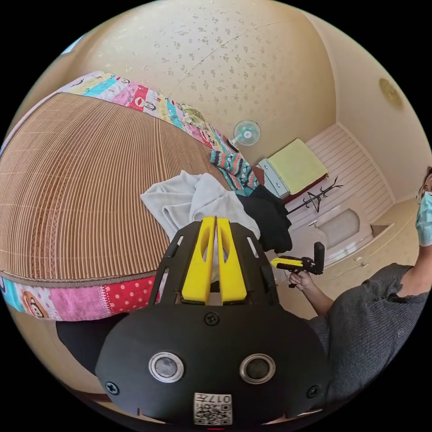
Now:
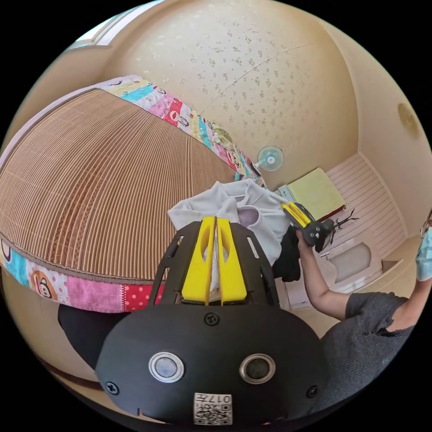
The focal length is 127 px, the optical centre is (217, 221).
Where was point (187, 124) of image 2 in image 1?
[154, 108]
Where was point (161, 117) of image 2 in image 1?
[126, 105]
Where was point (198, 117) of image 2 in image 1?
[166, 100]
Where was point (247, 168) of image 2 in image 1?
[223, 145]
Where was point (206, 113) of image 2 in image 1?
[174, 95]
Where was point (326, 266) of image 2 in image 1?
[315, 233]
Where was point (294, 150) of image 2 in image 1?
[271, 123]
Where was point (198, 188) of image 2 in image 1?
[171, 169]
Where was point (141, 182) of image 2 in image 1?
[108, 171]
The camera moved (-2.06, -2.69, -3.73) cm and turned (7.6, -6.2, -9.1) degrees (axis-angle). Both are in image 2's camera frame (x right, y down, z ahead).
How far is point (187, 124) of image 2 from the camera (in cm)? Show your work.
Same point in image 1: (154, 108)
Lens distortion: too large to triangulate
Depth by eye ~ 93.2 cm
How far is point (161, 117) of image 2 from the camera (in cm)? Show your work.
Same point in image 1: (126, 105)
Lens distortion: too large to triangulate
Depth by eye ~ 67.8 cm
